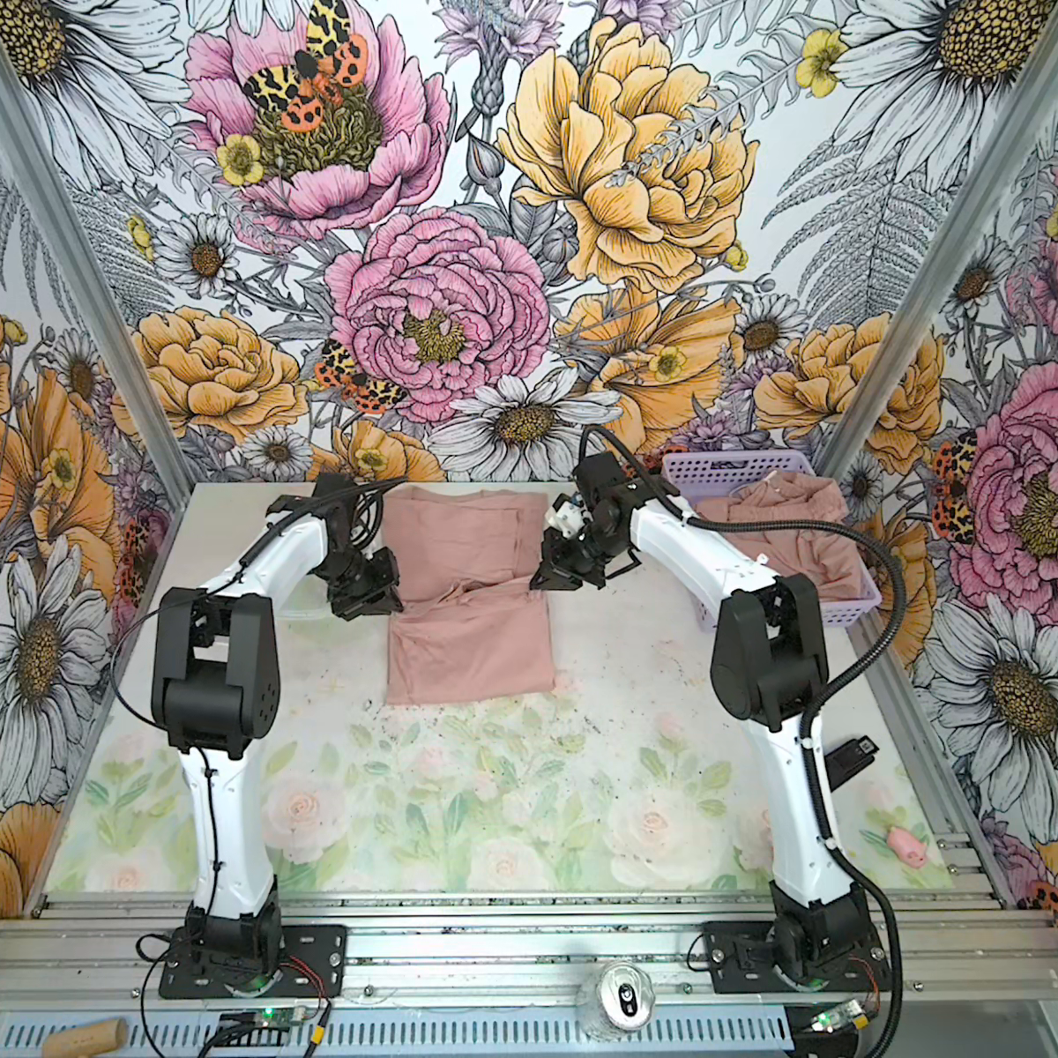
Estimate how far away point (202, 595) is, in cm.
57.9
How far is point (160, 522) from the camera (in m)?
1.201
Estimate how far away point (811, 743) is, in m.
0.632
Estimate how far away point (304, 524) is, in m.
0.714
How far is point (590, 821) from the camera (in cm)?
86.0
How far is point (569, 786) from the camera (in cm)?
89.0
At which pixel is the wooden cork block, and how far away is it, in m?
(115, 1031), 0.694 m
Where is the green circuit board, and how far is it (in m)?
(274, 1017), 0.719 m
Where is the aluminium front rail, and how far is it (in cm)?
(532, 960), 77.1 cm
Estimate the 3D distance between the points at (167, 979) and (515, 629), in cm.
59.0
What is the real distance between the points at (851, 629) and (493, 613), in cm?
57.1
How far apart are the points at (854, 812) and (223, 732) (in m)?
0.796
